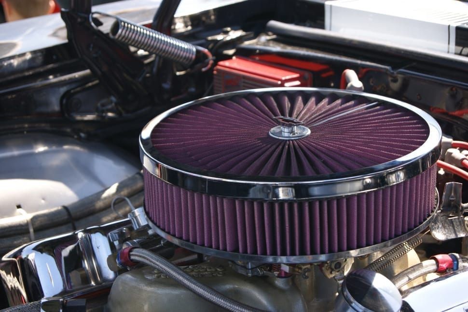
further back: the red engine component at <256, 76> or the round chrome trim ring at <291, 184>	The red engine component.
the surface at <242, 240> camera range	41.4 inches.
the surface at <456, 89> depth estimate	55.3 inches.
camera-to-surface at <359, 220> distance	41.1 inches.
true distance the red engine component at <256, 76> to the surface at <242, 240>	25.5 inches.
